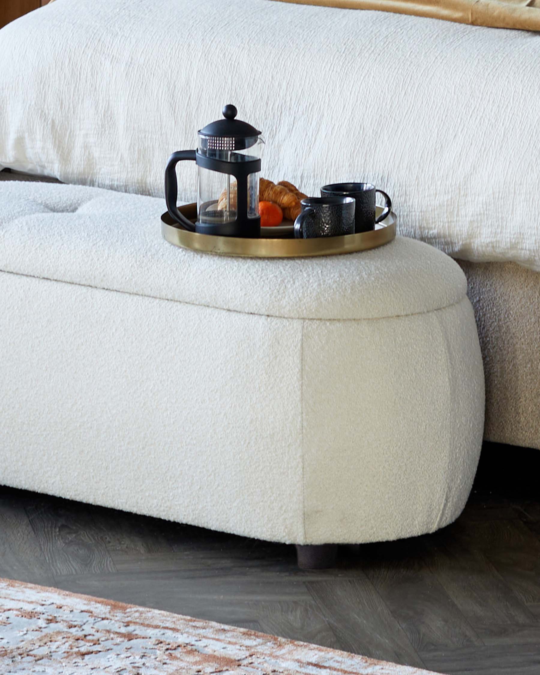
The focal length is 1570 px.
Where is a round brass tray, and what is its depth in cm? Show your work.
Pixel: (273, 244)
Endpoints: (163, 236), (390, 240)
Apparent size = √((390 - 163)² + (240 - 236)²) = 227 px
Physical size ≈ 38.8 cm
Depth = focal length · physical size / apparent size = 1570 · 38.8 / 227 = 268.4 cm
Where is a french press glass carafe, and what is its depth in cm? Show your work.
Pixel: (221, 179)
Endpoints: (214, 234), (229, 104)
Apparent size = √((229 - 214)² + (234 - 104)²) = 131 px
Physical size ≈ 22.7 cm
Depth = focal length · physical size / apparent size = 1570 · 22.7 / 131 = 272.1 cm
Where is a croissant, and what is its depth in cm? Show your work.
Pixel: (268, 196)
Endpoints: (219, 195), (302, 198)
Apparent size = √((302 - 219)² + (198 - 195)²) = 83 px
Physical size ≈ 15.0 cm
Depth = focal length · physical size / apparent size = 1570 · 15.0 / 83 = 283.7 cm
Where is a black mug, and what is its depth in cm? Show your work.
Pixel: (362, 202)
Endpoints: (325, 185), (384, 219)
Apparent size = √((384 - 325)² + (219 - 185)²) = 68 px
Physical size ≈ 12.1 cm
Depth = focal length · physical size / apparent size = 1570 · 12.1 / 68 = 279.4 cm
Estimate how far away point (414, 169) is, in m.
2.890
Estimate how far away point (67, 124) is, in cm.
321.2
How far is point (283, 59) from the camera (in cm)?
303.9
